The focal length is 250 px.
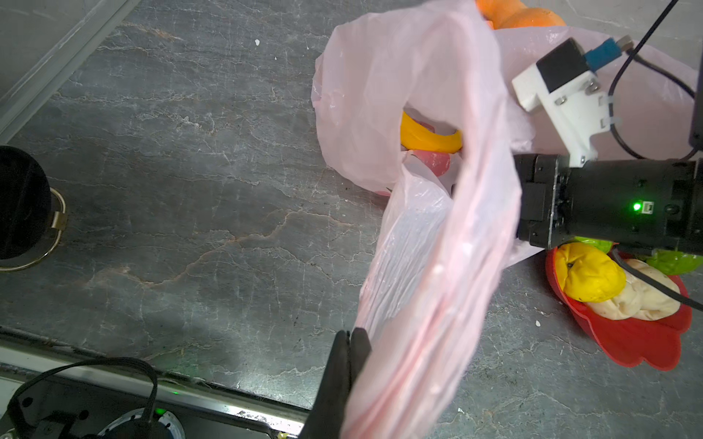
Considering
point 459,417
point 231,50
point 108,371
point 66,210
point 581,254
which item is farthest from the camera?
point 231,50

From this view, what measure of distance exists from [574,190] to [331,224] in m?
0.226

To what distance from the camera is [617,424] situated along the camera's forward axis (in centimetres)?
32.5

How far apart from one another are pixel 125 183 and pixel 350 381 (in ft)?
1.023

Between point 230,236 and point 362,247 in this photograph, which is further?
point 362,247

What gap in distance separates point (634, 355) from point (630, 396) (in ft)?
0.294

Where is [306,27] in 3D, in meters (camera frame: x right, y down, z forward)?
(-0.069, -0.263, 0.383)

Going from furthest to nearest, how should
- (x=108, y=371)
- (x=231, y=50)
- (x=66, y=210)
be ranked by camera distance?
(x=231, y=50), (x=66, y=210), (x=108, y=371)

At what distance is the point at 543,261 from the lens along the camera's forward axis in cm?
37.1

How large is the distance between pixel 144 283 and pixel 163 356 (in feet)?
0.218

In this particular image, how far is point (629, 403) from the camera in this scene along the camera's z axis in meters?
0.339

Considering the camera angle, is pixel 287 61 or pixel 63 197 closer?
pixel 63 197

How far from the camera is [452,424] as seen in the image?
27.2 cm

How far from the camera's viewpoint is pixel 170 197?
265mm

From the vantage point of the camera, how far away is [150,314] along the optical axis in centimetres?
23.2

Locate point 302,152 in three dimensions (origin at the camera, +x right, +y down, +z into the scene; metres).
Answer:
(-0.063, -0.069, 0.320)

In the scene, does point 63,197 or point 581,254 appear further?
point 581,254

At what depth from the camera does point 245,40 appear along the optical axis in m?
0.347

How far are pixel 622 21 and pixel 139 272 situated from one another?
2.950ft

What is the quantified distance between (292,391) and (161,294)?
0.155 metres

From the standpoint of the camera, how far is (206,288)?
0.249 meters

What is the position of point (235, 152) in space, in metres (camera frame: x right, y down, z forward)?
(-0.139, -0.063, 0.297)

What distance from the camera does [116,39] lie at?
30.1 centimetres
